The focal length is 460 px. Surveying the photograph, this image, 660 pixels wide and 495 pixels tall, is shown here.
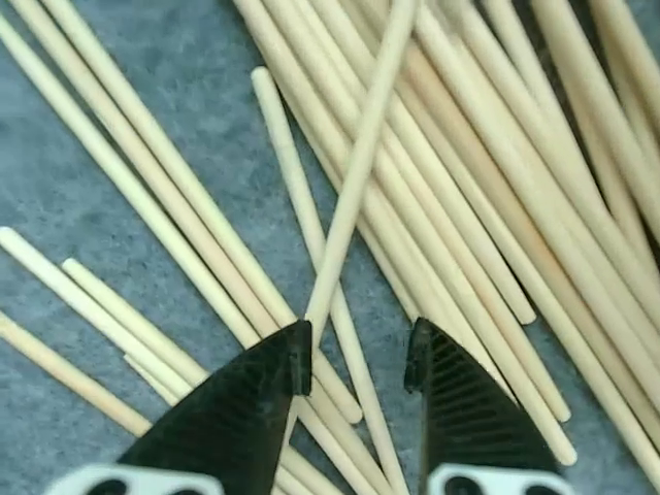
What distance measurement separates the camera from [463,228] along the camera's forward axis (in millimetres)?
122

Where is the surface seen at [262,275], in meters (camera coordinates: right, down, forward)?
(-0.023, 0.008, 0.134)

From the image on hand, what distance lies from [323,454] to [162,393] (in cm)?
5.4

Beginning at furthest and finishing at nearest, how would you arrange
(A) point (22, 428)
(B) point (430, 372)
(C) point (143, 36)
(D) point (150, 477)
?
(A) point (22, 428)
(C) point (143, 36)
(B) point (430, 372)
(D) point (150, 477)

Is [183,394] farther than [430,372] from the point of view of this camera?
Yes

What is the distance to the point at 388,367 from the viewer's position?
139mm

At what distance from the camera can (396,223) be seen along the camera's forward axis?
12.2 centimetres

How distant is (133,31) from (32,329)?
0.313 feet

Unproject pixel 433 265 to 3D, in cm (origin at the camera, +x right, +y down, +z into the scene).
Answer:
(2.4, 0.5, 12.4)

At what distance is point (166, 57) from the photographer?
12.4 cm

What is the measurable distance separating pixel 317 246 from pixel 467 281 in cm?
4.2

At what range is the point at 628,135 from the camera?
0.364 ft

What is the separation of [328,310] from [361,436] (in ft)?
0.139

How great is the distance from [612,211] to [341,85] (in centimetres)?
7.7

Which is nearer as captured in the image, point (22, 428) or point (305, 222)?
point (305, 222)

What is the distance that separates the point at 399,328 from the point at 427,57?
73 mm

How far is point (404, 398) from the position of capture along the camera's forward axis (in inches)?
5.53

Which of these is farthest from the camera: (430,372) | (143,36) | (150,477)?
(143,36)

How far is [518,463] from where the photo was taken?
80 millimetres

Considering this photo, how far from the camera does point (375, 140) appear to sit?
4.59 inches

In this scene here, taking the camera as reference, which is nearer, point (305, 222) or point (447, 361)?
point (447, 361)

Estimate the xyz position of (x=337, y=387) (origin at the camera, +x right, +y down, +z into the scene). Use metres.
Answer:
(-0.001, 0.042, 0.140)

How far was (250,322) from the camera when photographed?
0.456ft
